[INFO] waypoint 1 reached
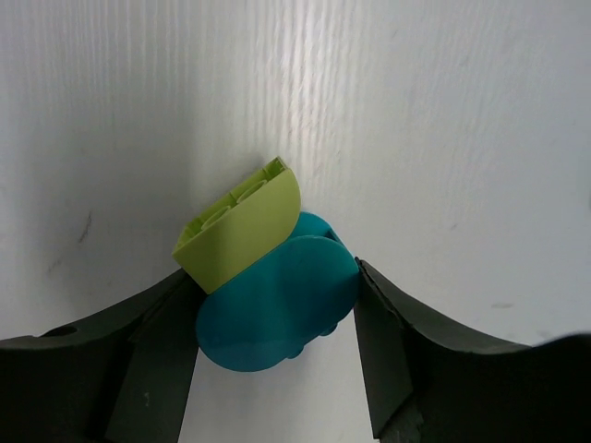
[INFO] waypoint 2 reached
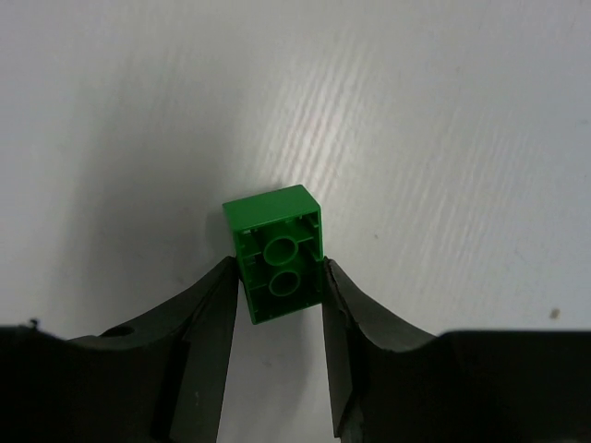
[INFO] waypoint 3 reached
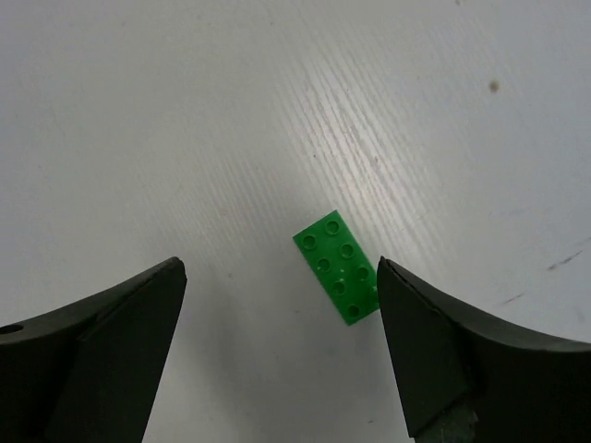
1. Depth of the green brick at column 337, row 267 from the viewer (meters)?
0.218
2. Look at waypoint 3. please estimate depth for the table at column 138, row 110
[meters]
0.236
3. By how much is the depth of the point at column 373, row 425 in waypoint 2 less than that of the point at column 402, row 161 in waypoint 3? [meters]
0.155
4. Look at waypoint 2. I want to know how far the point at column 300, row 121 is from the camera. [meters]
0.161
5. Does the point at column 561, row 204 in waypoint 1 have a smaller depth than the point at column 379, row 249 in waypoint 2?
no
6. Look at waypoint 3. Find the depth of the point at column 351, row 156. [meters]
0.223
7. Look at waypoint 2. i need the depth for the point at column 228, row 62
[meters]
0.153
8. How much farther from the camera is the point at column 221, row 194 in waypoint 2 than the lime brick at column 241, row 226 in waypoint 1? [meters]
0.043
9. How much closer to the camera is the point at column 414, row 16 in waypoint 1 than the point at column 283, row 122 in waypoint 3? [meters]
0.067
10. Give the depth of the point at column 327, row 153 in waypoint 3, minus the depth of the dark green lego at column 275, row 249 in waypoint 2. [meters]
0.092
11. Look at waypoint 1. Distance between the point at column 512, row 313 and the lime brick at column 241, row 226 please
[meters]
0.189
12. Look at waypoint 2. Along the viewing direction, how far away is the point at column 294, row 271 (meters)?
0.135
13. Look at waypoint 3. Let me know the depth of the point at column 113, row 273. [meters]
0.239
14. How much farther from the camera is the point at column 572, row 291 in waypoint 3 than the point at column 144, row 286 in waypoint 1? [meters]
0.040
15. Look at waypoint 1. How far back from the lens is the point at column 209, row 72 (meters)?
0.151
